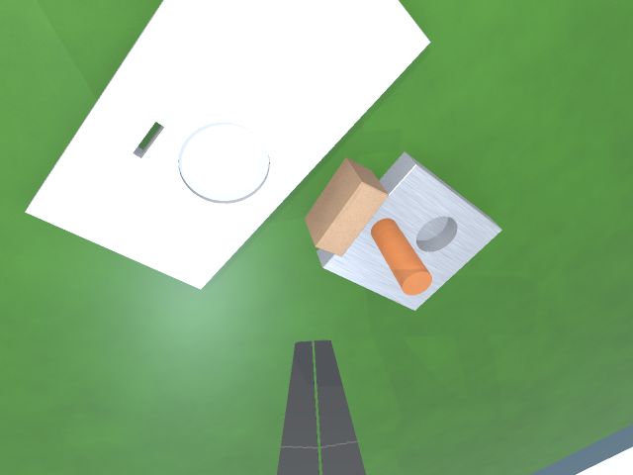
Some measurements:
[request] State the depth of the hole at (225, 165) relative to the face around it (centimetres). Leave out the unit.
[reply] 0.3
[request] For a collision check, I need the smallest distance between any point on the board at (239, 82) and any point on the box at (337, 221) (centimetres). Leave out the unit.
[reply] 1.7
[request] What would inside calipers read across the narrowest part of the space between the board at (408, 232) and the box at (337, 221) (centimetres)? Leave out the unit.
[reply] 0.5
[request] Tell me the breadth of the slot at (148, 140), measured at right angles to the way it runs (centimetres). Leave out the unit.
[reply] 0.5
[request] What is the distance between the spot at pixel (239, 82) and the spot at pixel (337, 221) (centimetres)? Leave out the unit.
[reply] 9.3
